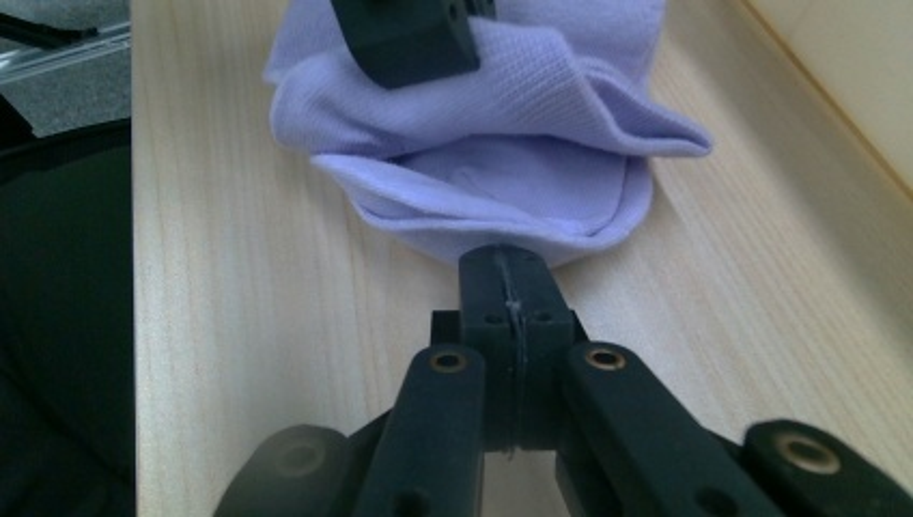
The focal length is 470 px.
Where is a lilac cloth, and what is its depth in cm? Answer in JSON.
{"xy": [492, 156], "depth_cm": 11.3}
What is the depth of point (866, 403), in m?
0.100
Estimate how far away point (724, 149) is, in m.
0.129
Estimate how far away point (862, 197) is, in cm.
12.0
